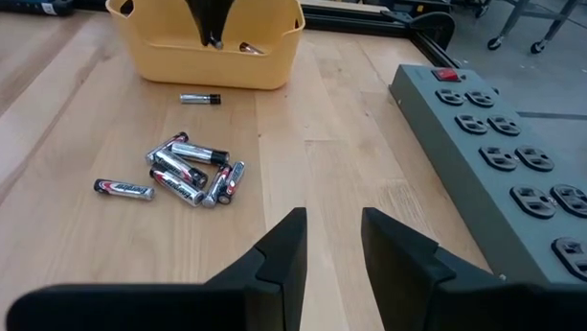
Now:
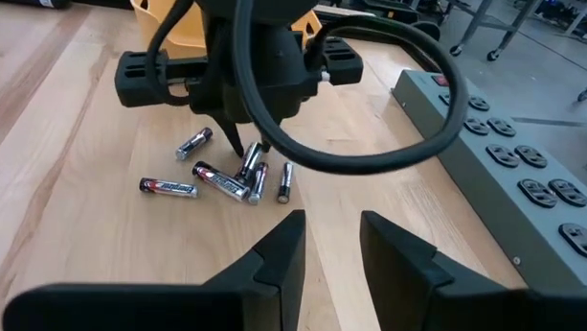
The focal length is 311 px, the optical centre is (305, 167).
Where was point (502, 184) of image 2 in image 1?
[489, 190]
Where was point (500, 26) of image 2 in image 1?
[546, 15]
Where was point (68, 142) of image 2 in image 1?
[38, 143]
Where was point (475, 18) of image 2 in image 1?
[517, 8]
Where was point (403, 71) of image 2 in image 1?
[400, 66]
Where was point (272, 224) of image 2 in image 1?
[224, 229]
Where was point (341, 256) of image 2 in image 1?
hidden
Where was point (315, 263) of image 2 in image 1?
hidden
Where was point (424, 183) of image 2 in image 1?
[407, 187]
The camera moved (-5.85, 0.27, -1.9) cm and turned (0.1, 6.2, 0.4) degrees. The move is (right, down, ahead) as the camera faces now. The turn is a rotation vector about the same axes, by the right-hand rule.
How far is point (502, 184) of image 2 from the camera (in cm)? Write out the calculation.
Same point in image 1: (489, 190)
Lens distortion: small
Corrected for the turn = (489, 190) rotated by (-0.1, -6.2, -0.4) degrees = (446, 188)
Disparity in x = 446 - 502 = -56 px
Pixels from centre = 446 - 305 = 141 px
Depth = (focal length * move right - pixels from centre * move ahead) / disparity = (311 * (-5.85) - 141 * (-1.9)) / (-56) = (-1819.35 - (-267.9)) / (-56) = -1551.45 / (-56) = 27.7 cm
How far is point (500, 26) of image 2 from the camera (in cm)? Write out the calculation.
Same point in image 1: (546, 15)
Lens distortion: small
Corrected for the turn = (546, 15) rotated by (-0.1, -6.2, -0.4) degrees = (495, 25)
Disparity in x = 495 - 500 = -5 px, too small to triangulate
Depth: about 320.4 cm
